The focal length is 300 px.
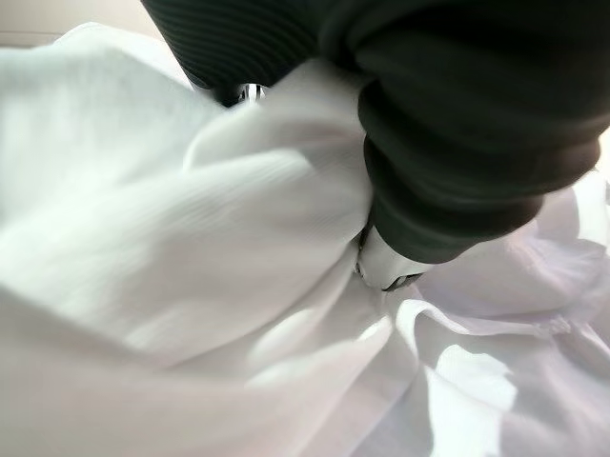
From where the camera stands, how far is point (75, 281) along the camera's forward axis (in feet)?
0.268

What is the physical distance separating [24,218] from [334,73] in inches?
4.00

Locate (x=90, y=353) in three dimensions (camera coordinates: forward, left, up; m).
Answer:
(0.086, 0.064, -0.031)

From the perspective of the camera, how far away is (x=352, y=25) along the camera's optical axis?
47 millimetres

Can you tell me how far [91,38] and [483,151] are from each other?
0.130 meters

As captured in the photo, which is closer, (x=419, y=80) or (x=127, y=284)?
(x=419, y=80)

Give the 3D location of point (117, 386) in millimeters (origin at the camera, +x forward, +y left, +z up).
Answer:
(89, 58, -42)

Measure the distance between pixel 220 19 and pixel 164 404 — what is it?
0.110 meters

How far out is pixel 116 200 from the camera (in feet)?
0.270

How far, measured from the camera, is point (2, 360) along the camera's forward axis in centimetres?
8.2

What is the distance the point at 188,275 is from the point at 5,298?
0.162 ft

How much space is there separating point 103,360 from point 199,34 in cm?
9.5

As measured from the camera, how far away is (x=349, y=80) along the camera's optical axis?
6.7 centimetres

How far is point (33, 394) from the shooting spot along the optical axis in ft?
0.278

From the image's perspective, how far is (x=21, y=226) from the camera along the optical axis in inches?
3.50

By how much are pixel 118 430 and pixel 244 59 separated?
0.386 ft

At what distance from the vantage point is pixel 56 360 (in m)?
0.085

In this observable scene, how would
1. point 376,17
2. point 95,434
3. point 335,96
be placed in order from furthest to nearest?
point 95,434 > point 335,96 > point 376,17

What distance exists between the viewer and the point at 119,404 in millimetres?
91

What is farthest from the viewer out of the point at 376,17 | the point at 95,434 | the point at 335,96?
the point at 95,434

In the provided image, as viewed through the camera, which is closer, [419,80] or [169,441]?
[419,80]

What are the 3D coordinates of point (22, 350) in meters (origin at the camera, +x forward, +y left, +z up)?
(0.083, 0.081, -0.030)

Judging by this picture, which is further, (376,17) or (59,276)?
(59,276)
